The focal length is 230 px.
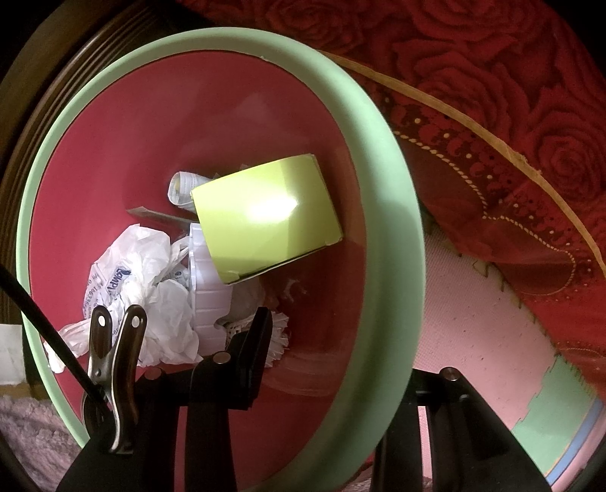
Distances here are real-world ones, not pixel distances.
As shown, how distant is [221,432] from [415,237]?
0.233ft

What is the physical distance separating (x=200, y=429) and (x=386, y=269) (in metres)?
0.07

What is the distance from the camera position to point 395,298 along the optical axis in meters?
0.05

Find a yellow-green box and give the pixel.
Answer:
(265, 216)

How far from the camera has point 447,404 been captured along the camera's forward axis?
5.1 centimetres

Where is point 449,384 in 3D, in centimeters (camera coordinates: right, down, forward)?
(5.0, 4.5, 5.7)

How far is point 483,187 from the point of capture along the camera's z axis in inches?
5.90

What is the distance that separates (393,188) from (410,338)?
38mm

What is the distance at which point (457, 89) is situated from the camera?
0.09m

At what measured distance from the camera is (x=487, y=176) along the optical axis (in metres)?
0.14

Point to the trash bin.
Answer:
[383, 212]

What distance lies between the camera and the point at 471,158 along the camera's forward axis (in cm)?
13.4

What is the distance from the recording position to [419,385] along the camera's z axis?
2.46 inches

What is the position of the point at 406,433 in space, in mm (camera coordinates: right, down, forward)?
(26, 44, 39)

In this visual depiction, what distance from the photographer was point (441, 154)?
0.15 meters
